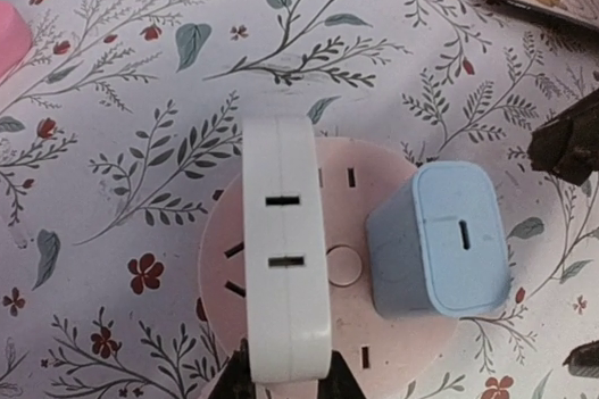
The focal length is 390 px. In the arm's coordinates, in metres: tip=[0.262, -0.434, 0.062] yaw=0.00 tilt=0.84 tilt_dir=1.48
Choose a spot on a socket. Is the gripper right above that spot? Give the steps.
Socket: pixel (387, 352)
Going straight down, the gripper lands at: (287, 366)
Error right in the image ≈ 0.037 m
Error up in the image ≈ 0.001 m
Image right, in the arm's axes = (cos(yaw), sin(yaw)) = (cos(0.00), sin(0.00)) = (1.000, 0.000)
Image up, in the arm's axes = (-sin(yaw), cos(yaw)) = (0.000, 1.000)
Move = error right × image right + error up × image up = 0.037 × (1.000, 0.000) + 0.001 × (0.000, 1.000) = (0.037, 0.001) m
Goal = tip + move = (0.262, -0.434) + (0.037, 0.001) = (0.299, -0.433) m
Distance to move = √(0.037² + 0.001²) = 0.037 m
Lined up (within 0.02 m)? 0.037 ≥ 0.02, so no
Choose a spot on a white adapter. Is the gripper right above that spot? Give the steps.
White adapter: pixel (285, 266)
Going straight down, the gripper lands at: (287, 366)
Error right in the image ≈ -0.004 m
Error up in the image ≈ 0.023 m
Image right, in the arm's axes = (cos(yaw), sin(yaw)) = (cos(0.00), sin(0.00)) = (1.000, 0.000)
Image up, in the arm's axes = (-sin(yaw), cos(yaw)) = (0.000, 1.000)
Move = error right × image right + error up × image up = -0.004 × (1.000, 0.000) + 0.023 × (0.000, 1.000) = (-0.004, 0.023) m
Goal = tip + move = (0.262, -0.434) + (-0.004, 0.023) = (0.258, -0.411) m
Distance to move = √((-0.004)² + 0.023²) = 0.023 m
Lined up (within 0.02 m)? 0.023 ≥ 0.02, so no
